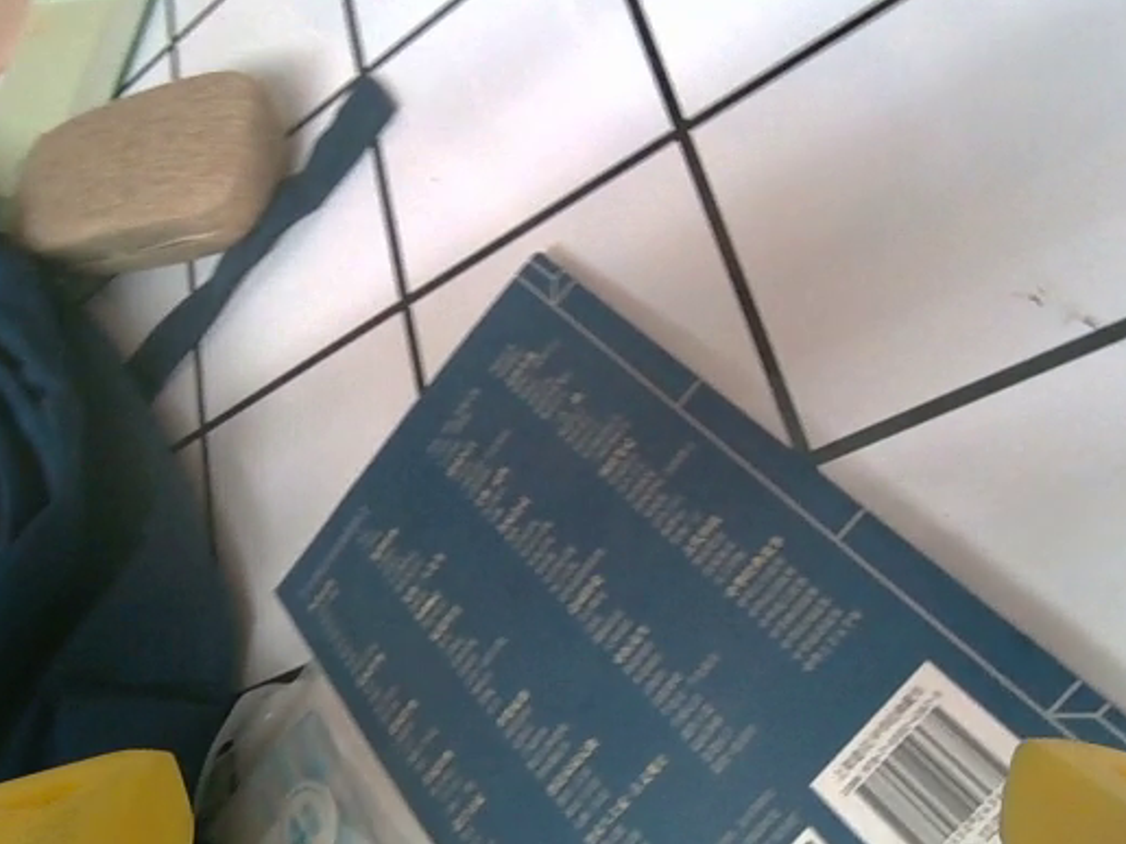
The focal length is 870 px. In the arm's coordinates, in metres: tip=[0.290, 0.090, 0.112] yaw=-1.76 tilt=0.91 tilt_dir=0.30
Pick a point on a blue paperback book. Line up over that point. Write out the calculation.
Blue paperback book: pixel (697, 727)
Spot straight below the gripper: (833, 768)
Error right in the picture ≈ -0.027 m
Error up in the picture ≈ 0.008 m
Picture right, in the arm's axes = (cos(yaw), sin(yaw)) = (cos(-1.76), sin(-1.76)) = (-0.188, -0.982)
Picture up, in the arm's axes = (-sin(yaw), cos(yaw)) = (0.982, -0.188)
Move = error right · picture right + error up · picture up = -0.027 · (-0.188, -0.982) + 0.008 · (0.982, -0.188) = (0.013, 0.025) m
New position = tip + move = (0.290, 0.090) + (0.013, 0.025) = (0.303, 0.115) m
Length of the move = √(0.013² + 0.025²) = 0.028 m
Lined up to begin with (within 0.02 m)? 0.028 ≥ 0.02, so no
